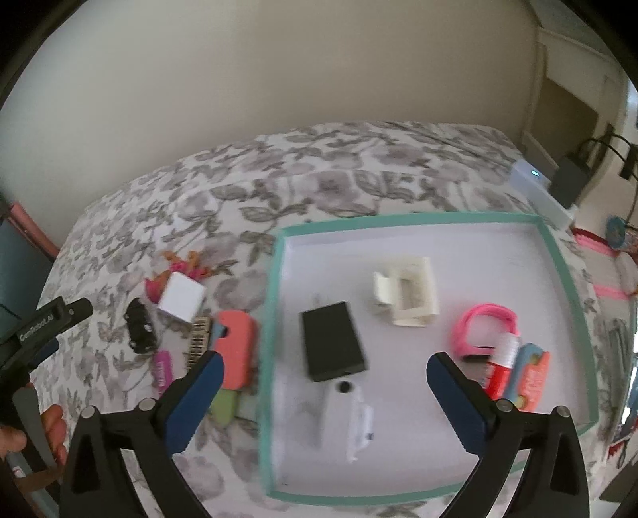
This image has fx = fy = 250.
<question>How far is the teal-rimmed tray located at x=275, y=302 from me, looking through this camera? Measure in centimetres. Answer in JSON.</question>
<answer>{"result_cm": 19.6}</answer>
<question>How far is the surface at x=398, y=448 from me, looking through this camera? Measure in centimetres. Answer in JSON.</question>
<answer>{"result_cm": 14.2}</answer>
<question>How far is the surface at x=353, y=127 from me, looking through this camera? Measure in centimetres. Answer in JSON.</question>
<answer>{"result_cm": 35.9}</answer>
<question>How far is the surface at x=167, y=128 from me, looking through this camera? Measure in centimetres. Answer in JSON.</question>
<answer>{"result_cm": 39.3}</answer>
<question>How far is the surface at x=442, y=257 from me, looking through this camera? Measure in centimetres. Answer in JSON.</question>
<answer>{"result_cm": 21.0}</answer>
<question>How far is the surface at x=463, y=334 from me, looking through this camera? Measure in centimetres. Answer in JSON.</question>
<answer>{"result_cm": 15.9}</answer>
